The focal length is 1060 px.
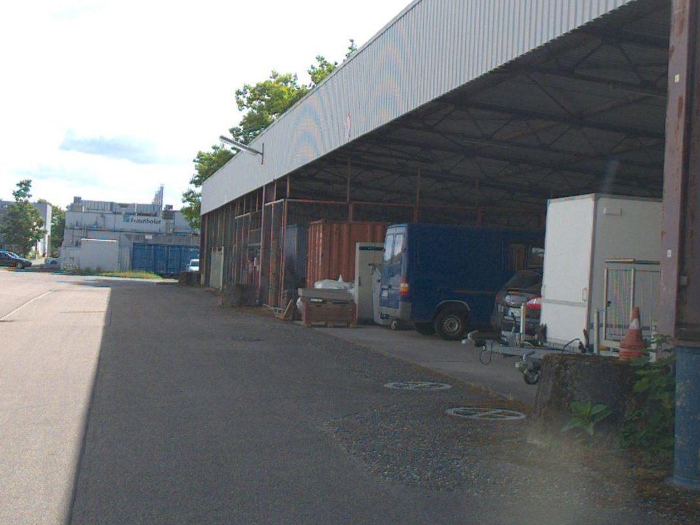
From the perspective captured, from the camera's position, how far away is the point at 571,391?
8.94m

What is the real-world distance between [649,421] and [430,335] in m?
14.3

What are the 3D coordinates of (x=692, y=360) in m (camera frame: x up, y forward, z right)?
(-0.65, 7.64, 2.38)

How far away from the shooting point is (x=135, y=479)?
7.39m

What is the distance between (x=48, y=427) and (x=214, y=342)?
10114 mm

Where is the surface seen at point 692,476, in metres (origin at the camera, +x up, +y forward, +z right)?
(-1.42, 7.62, 2.37)

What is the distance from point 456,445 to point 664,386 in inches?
68.0

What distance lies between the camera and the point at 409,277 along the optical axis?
71.8 ft

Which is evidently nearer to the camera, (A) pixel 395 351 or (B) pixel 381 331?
(A) pixel 395 351

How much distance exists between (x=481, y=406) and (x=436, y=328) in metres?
10.5

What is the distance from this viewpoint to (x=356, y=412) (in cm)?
1108

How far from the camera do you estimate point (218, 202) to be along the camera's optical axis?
50843 mm

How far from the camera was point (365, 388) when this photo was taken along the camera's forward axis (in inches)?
518

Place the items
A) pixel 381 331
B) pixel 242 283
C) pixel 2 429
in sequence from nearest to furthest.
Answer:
1. pixel 2 429
2. pixel 381 331
3. pixel 242 283

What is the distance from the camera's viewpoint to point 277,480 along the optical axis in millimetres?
7424

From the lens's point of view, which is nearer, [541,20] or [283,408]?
[283,408]

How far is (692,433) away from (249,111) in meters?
65.0

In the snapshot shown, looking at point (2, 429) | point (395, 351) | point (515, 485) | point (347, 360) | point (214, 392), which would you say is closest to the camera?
point (515, 485)

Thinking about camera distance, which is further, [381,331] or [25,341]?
[381,331]

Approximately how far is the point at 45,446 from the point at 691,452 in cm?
493

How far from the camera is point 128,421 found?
9.94m

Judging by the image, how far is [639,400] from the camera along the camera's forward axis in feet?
29.2

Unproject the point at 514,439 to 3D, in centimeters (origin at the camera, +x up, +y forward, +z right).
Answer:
(-145, 930, 140)
